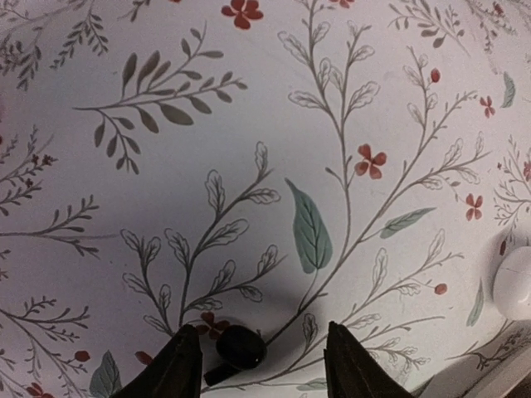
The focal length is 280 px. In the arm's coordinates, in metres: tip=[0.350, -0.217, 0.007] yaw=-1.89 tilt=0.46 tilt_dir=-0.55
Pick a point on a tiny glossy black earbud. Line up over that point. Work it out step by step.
Tiny glossy black earbud: pixel (241, 347)
Where the gripper would land: (262, 334)
Error right in the picture ≈ -0.008 m
Error up in the picture ≈ -0.004 m
Picture right, in the arm's axes = (cos(yaw), sin(yaw)) = (cos(-1.89), sin(-1.89)) = (-0.314, -0.949)
Picture up, in the arm's axes = (-sin(yaw), cos(yaw)) = (0.949, -0.314)
Move = error right × picture right + error up × picture up = -0.008 × (-0.314, -0.949) + (-0.004) × (0.949, -0.314) = (-0.001, 0.009) m
New position = tip + move = (0.350, -0.217) + (-0.001, 0.009) = (0.349, -0.208) m
Distance to move = √((-0.001)² + 0.009²) = 0.009 m
Lined up to begin with (within 0.02 m)? 0.009 < 0.02, so yes
